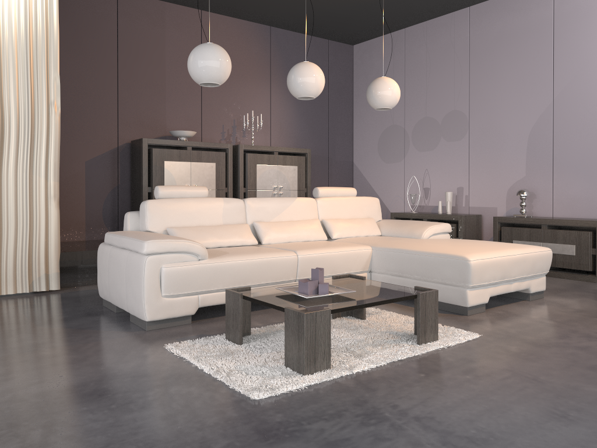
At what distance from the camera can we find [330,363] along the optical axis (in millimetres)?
2312

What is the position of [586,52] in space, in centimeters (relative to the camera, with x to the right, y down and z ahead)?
(281, -142, 504)

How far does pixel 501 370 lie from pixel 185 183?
4076 mm

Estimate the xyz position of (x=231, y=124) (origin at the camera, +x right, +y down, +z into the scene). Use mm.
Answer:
(-836, -926, 6471)

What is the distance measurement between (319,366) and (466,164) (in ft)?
14.6

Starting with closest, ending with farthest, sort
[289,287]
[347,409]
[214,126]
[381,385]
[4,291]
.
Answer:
[347,409]
[381,385]
[289,287]
[4,291]
[214,126]

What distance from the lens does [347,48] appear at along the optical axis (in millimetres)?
7634

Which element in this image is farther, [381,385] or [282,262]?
[282,262]

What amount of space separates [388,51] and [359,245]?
13.2 ft

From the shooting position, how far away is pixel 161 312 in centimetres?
301

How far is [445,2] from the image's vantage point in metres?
5.97

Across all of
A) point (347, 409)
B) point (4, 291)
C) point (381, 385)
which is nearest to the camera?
point (347, 409)

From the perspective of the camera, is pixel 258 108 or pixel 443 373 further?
pixel 258 108

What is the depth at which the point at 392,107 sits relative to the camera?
15.2ft

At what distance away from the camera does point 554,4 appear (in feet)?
17.4

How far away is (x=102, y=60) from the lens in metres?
5.52

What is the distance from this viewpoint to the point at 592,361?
2.45 meters

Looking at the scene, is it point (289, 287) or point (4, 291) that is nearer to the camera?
point (289, 287)

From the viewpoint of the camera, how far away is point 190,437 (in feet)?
5.55

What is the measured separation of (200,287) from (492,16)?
4.68m

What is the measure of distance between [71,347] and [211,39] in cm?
452

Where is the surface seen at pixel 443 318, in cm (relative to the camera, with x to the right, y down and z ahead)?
(93, 77, 329)

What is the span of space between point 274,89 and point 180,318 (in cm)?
434
